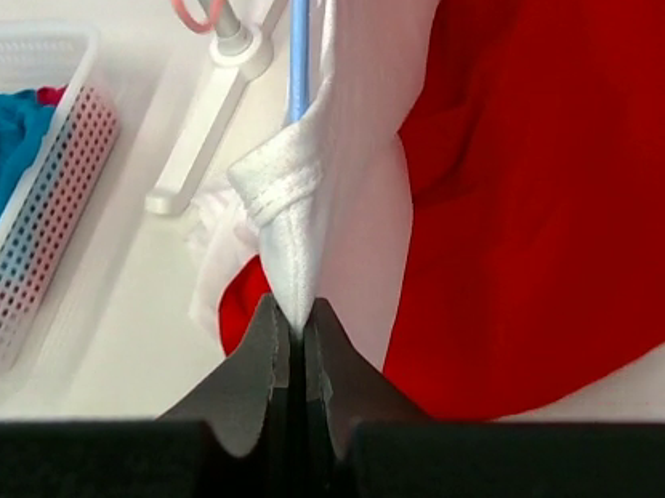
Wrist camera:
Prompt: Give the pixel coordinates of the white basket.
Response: (28, 223)

